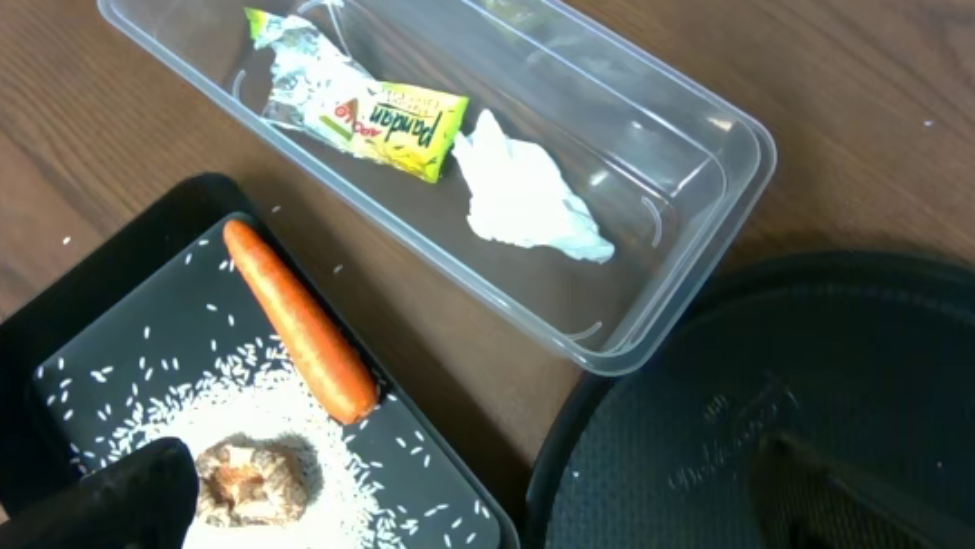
An arrow drawn on the photo from the white tissue at (528, 212) to the carrot at (327, 359) points which way horizontally, right or left? -> left
Tap the carrot at (327, 359) on its side nearest the white tissue at (528, 212). Does it scoot left or right as the camera sees it? -> left
Which vertical edge of the picture, right or left, is nearest to the black tray at (149, 278)? -> left
